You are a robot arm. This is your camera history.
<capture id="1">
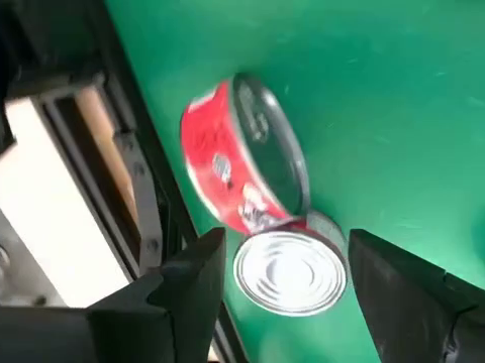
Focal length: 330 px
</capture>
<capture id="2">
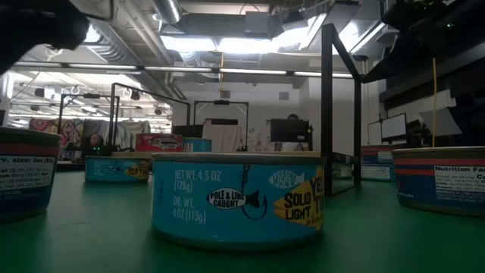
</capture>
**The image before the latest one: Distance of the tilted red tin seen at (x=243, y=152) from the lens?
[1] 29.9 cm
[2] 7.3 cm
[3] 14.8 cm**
[3]

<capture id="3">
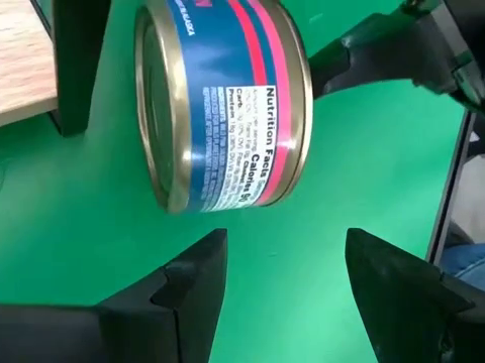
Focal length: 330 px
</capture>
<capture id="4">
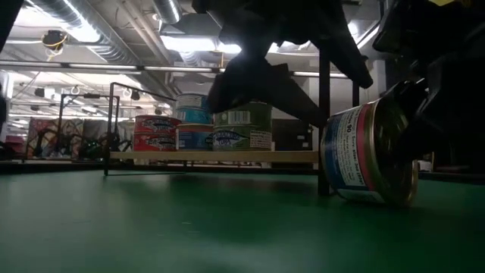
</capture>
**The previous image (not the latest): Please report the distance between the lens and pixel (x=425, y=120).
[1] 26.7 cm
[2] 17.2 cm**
[1]

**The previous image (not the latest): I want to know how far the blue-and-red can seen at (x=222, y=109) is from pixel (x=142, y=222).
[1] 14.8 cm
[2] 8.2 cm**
[2]

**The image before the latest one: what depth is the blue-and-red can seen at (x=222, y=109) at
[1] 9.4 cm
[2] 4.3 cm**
[1]

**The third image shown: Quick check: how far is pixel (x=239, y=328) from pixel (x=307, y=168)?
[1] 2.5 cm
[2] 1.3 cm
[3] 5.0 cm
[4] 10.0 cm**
[4]

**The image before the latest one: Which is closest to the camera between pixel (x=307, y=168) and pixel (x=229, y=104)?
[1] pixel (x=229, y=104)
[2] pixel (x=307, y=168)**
[1]

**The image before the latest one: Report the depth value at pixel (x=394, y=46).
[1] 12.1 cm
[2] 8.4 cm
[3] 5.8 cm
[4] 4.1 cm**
[1]

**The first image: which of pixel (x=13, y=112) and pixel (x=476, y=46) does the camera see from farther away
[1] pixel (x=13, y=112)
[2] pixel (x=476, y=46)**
[1]

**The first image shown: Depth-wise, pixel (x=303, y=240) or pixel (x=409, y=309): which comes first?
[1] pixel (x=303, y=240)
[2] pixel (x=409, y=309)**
[2]

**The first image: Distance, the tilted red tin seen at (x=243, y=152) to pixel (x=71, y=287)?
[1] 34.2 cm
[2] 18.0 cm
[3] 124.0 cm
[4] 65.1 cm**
[1]

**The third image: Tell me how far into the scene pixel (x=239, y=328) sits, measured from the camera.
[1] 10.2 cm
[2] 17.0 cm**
[2]

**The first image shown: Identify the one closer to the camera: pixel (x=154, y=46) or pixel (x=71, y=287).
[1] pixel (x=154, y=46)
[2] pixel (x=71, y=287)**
[1]

